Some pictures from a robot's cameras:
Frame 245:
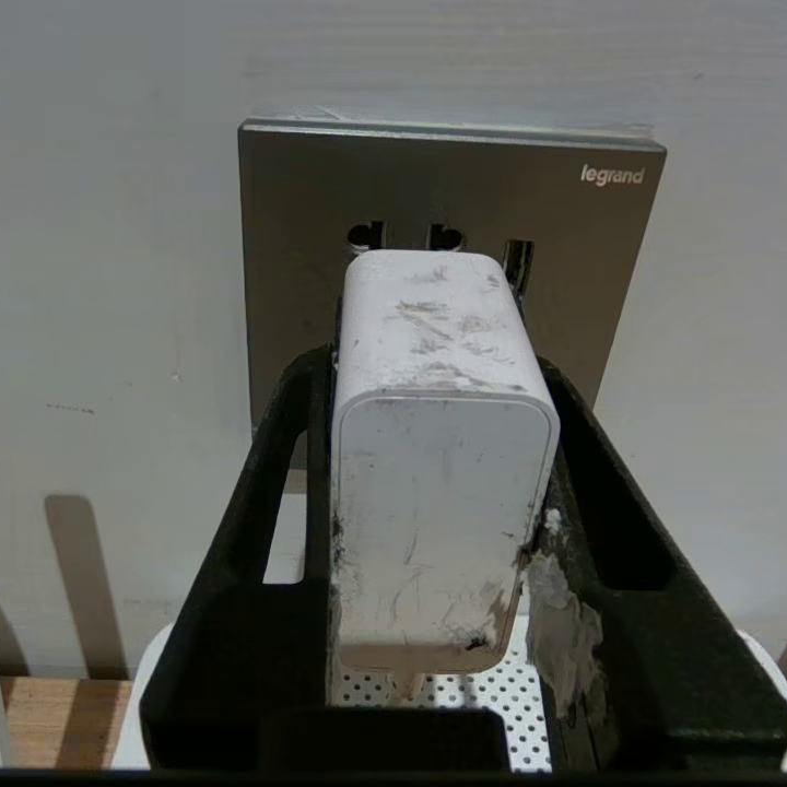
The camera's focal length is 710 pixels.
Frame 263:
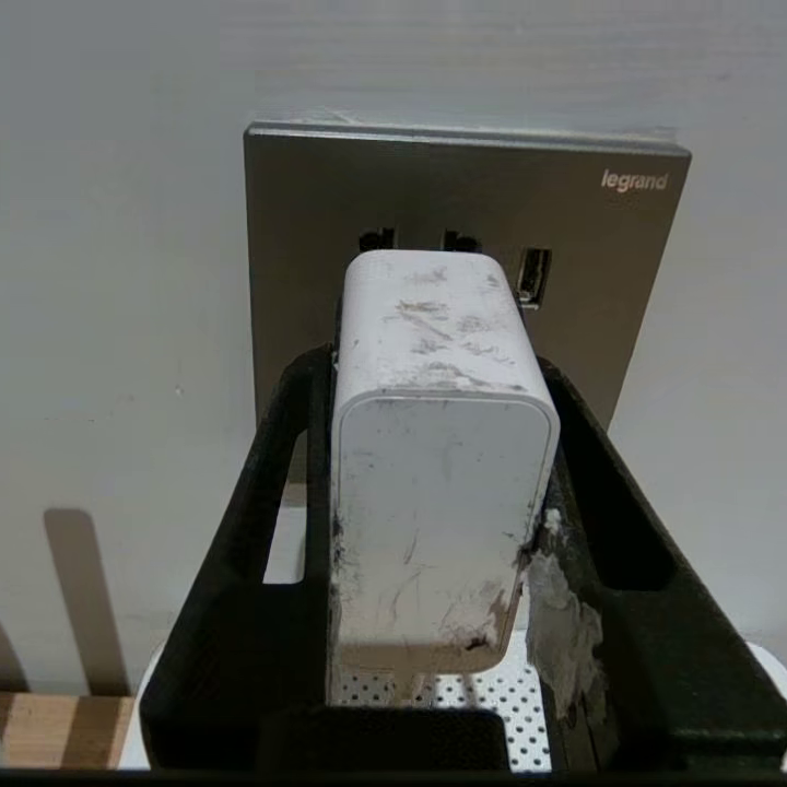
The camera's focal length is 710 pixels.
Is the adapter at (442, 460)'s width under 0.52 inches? no
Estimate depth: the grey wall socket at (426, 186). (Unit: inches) approx. 5.5 inches
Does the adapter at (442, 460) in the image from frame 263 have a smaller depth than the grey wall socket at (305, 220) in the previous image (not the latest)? yes
